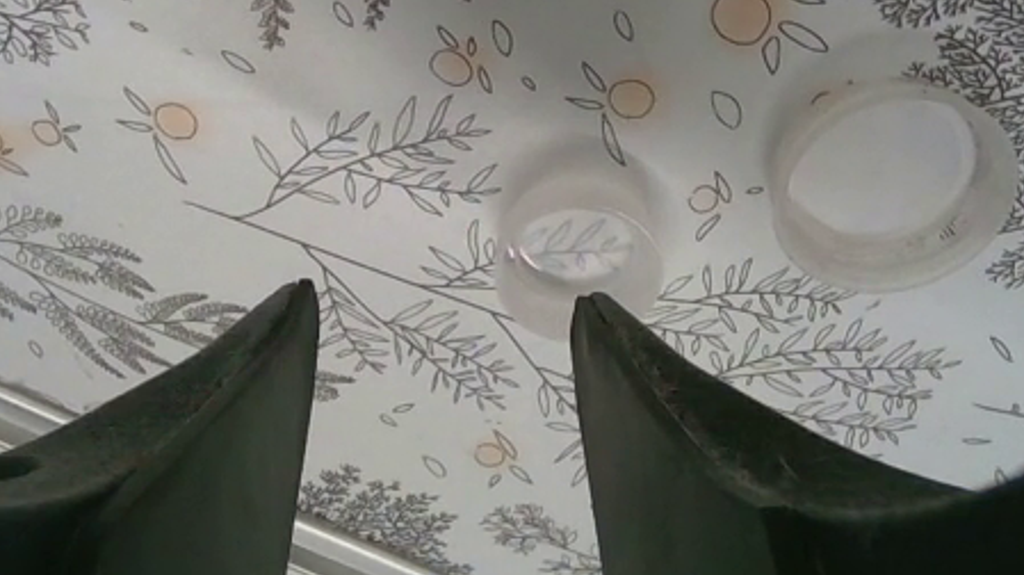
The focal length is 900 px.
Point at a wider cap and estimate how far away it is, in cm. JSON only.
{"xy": [886, 183], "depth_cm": 16.7}
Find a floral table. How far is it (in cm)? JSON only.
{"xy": [62, 58], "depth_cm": 17.4}
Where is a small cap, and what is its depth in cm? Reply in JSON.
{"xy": [578, 245], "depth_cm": 18.5}
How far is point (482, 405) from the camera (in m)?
0.208
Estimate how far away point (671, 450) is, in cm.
8.1
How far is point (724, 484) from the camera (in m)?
0.069
